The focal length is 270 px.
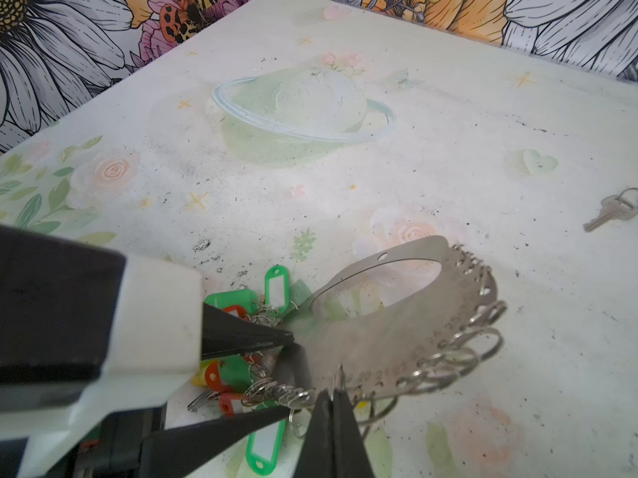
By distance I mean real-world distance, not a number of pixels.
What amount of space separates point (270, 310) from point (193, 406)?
0.089m

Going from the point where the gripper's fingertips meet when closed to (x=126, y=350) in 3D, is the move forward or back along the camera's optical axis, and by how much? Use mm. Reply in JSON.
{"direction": "back", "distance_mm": 32}

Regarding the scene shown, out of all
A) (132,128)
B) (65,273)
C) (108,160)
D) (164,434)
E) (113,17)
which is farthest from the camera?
(113,17)

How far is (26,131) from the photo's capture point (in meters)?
0.462

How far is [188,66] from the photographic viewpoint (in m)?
0.472

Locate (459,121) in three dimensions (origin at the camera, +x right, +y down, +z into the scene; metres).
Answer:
(0.171, -0.132, 0.323)

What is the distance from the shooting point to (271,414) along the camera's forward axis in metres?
0.142

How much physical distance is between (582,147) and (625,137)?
0.156 feet

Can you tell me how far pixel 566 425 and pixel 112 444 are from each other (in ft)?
0.858

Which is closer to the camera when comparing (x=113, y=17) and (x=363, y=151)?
(x=363, y=151)

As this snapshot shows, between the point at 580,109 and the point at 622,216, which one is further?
the point at 580,109

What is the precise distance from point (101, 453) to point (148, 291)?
8.6 centimetres

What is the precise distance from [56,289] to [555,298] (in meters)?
0.293

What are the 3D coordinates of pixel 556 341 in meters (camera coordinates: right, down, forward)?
(0.182, 0.074, 0.193)

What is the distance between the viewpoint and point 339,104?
0.370 meters

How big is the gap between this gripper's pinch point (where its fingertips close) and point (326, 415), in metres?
0.021

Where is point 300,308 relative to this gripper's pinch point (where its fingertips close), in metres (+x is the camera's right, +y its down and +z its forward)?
(-0.019, 0.003, 0.144)

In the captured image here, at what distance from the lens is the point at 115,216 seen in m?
0.324

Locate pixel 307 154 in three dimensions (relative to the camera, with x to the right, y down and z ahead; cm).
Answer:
(-1.3, -9.4, 33.1)

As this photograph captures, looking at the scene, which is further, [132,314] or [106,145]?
[106,145]

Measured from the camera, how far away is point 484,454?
0.549 ft

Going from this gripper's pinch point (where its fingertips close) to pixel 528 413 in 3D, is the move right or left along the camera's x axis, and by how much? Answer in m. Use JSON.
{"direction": "right", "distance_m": 0.143}

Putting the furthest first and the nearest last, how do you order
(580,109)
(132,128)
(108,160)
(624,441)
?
(132,128) > (108,160) > (580,109) > (624,441)

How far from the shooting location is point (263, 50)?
18.35 inches

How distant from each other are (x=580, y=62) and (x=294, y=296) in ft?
1.609

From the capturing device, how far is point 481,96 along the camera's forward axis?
0.339 meters

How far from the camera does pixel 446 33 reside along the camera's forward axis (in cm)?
41.9
